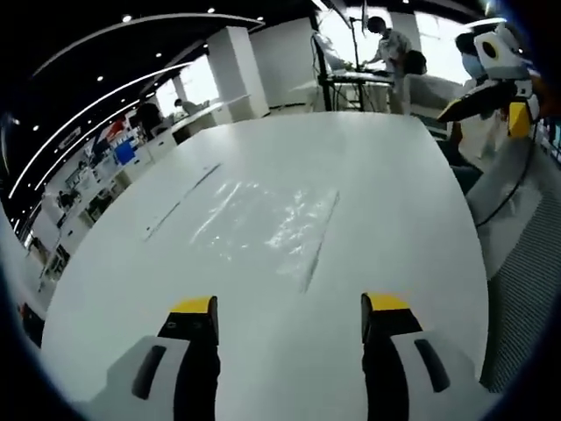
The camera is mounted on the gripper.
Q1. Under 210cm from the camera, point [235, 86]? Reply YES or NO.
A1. NO

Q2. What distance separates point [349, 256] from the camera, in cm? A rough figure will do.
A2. about 20cm

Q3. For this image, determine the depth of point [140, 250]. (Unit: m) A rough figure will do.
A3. about 0.30m

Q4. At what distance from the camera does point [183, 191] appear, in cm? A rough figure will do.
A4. about 43cm

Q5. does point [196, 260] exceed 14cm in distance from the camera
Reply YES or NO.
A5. YES

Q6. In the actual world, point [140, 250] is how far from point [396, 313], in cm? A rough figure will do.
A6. about 43cm

